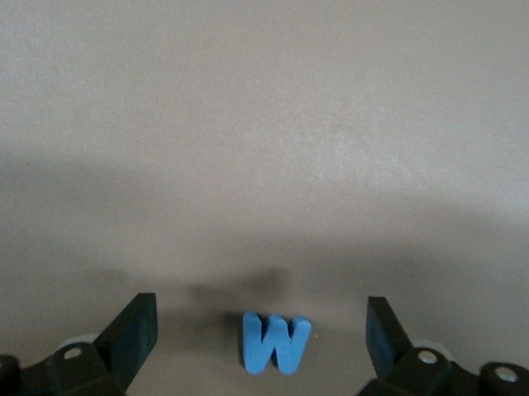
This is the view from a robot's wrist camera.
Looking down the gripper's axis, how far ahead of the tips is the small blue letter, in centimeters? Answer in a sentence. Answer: The small blue letter lies ahead of the gripper tips, along the gripper axis, by 2.8 cm.
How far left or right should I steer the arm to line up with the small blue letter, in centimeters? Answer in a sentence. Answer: The sideways correction needed to align the end effector with the small blue letter is 0.4 cm left.
